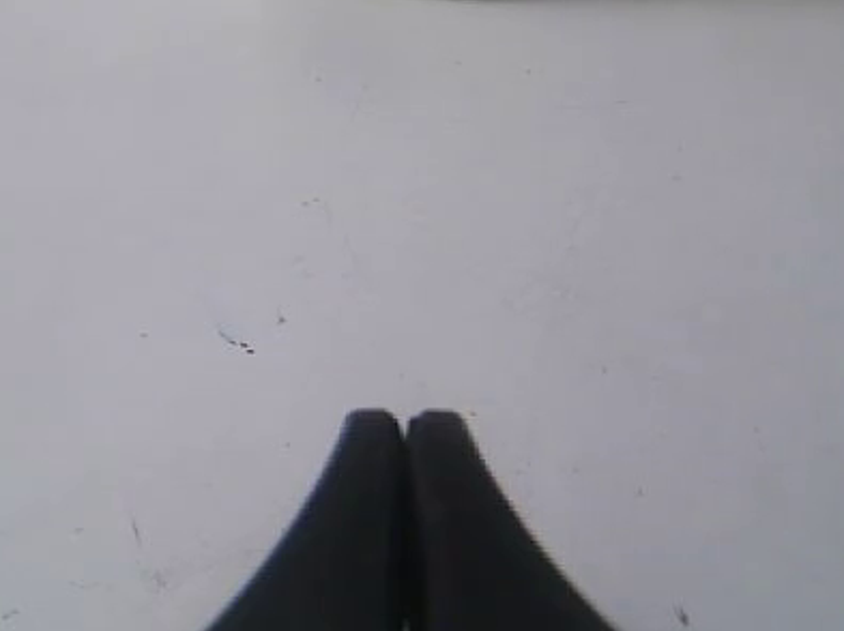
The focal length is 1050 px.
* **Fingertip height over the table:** 14 cm
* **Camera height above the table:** 24 cm
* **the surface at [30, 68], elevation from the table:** 0 cm
